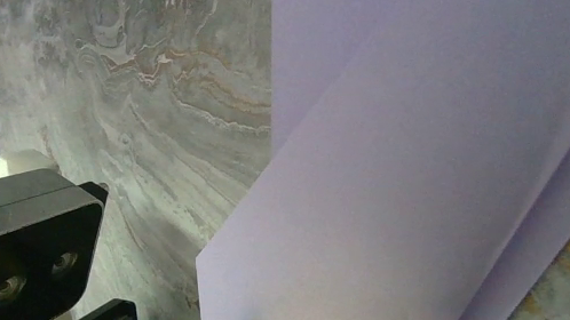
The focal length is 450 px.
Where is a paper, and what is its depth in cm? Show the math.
Location: (363, 241)
Edges: (314, 105), (504, 246)
Span in the image = √((504 - 314)² + (246 - 105)²) = 237 px
True span ≈ 4.6 cm
Depth = focal length · true span / span in the image = 450 · 4.6 / 237 = 8.7 cm
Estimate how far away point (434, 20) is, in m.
0.07
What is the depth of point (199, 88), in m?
0.15
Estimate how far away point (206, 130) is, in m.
0.14
